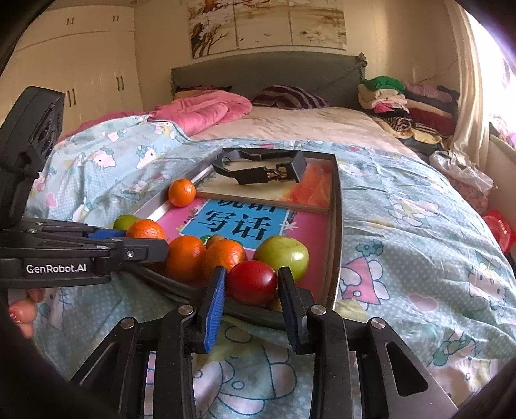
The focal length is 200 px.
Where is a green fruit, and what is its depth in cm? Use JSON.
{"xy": [278, 250], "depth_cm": 14.1}
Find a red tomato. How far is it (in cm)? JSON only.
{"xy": [251, 282], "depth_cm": 11.3}
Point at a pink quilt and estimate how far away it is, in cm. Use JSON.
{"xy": [196, 114], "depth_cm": 71.4}
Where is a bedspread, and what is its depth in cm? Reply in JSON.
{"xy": [423, 264], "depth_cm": 14.5}
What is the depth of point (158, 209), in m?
0.25
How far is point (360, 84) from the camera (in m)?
1.40
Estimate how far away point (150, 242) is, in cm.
13.2
